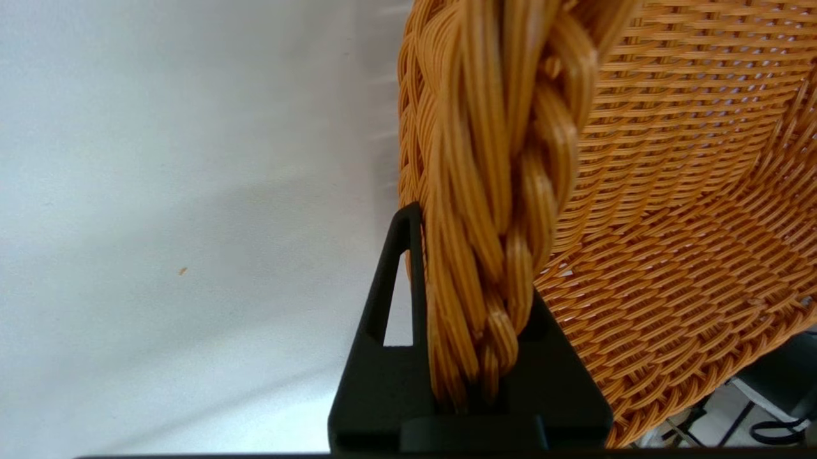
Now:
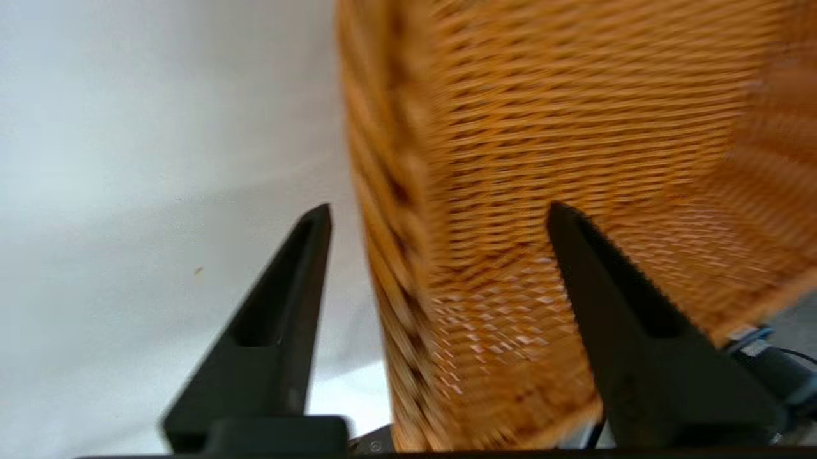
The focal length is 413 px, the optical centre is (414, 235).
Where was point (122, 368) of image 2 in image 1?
[112, 371]
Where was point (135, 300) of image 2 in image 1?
[119, 303]
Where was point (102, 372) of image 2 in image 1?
[92, 376]
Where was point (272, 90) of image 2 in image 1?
[249, 75]
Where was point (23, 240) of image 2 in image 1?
out of view
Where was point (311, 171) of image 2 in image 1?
[299, 161]
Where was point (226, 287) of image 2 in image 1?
[215, 287]
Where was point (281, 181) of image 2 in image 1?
[266, 173]
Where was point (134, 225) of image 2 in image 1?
[110, 225]
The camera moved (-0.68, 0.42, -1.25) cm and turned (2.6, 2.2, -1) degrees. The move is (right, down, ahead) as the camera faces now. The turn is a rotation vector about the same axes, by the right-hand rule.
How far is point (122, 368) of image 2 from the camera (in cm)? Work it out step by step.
Same point in image 1: (112, 371)
Lens distortion: small
With the camera's turn undone = (112, 371) rotated by (-2.6, -2.2, 1) degrees = (79, 391)
Parallax in x = 79 - 122 = -43 px
Pixels from centre = 79 - 414 = -335 px
Depth = (focal length * move right - pixels from centre * move ahead) / parallax = (413 * (-0.68) - (-335) * (-1.25)) / (-43) = (-280.84 - 418.75) / (-43) = -699.59 / (-43) = 16.3 cm
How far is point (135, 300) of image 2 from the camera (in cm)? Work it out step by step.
Same point in image 1: (119, 303)
Lens distortion: small
With the camera's turn undone = (119, 303) rotated by (-2.6, -2.2, 1) degrees = (90, 319)
Parallax in x = 90 - 135 = -45 px
Pixels from centre = 90 - 414 = -324 px
Depth = (focal length * move right - pixels from centre * move ahead) / parallax = (413 * (-0.68) - (-324) * (-1.25)) / (-45) = (-280.84 - 405) / (-45) = -685.84 / (-45) = 15.2 cm
